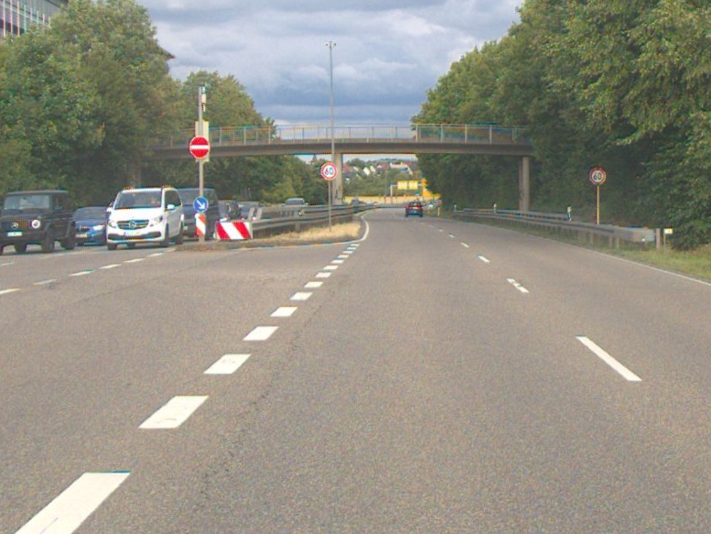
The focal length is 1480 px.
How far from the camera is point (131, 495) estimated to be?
7.69 meters

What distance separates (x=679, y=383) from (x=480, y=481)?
4876 mm

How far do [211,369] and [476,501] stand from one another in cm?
610

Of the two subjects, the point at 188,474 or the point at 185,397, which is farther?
the point at 185,397

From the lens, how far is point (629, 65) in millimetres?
46985

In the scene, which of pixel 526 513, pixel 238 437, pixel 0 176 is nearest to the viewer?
pixel 526 513

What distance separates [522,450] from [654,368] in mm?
4857

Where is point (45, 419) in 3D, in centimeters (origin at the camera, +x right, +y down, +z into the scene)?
(-213, 100, 1040)

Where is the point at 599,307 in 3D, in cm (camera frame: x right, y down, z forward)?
(351, 55, 2117)

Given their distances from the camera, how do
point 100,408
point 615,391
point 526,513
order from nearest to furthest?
point 526,513 < point 100,408 < point 615,391

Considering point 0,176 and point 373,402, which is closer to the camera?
point 373,402

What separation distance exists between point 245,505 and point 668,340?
951cm

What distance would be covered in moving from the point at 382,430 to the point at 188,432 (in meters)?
1.27

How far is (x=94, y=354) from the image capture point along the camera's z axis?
1479 centimetres

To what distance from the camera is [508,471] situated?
8356mm

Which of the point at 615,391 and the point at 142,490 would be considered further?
the point at 615,391

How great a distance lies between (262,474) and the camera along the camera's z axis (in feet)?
27.3

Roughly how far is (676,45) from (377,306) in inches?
1077

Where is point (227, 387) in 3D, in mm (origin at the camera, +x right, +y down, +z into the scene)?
(-1020, 919, 11944)

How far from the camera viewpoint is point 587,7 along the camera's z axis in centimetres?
4697

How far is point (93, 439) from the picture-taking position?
31.4ft

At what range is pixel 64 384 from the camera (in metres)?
12.4

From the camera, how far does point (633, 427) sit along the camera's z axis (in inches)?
393
